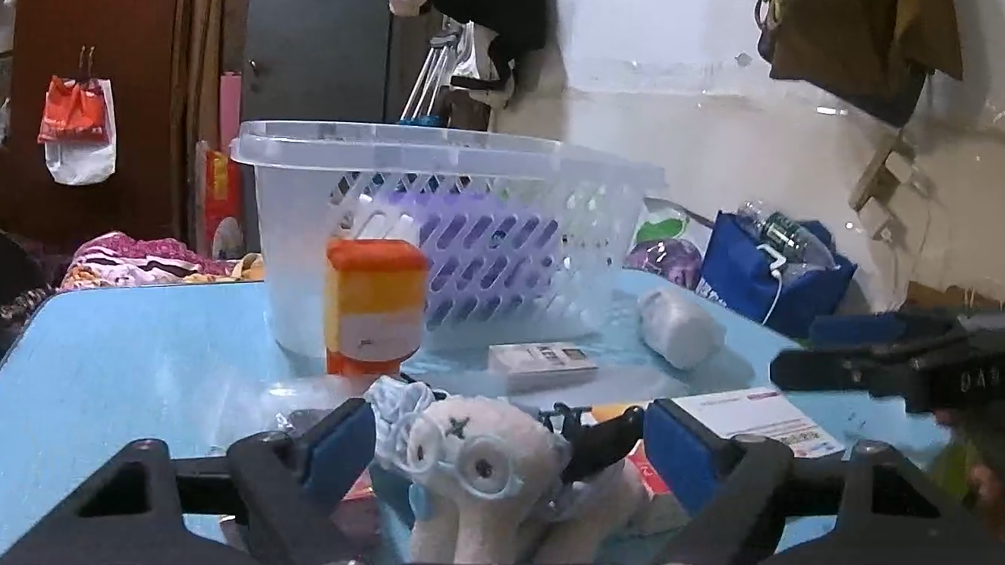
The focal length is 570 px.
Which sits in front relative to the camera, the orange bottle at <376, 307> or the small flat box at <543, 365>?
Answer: The orange bottle.
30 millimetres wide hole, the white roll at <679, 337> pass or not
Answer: No.
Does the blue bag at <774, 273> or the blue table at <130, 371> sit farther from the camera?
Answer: The blue bag.
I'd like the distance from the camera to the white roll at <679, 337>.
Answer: 354 millimetres.
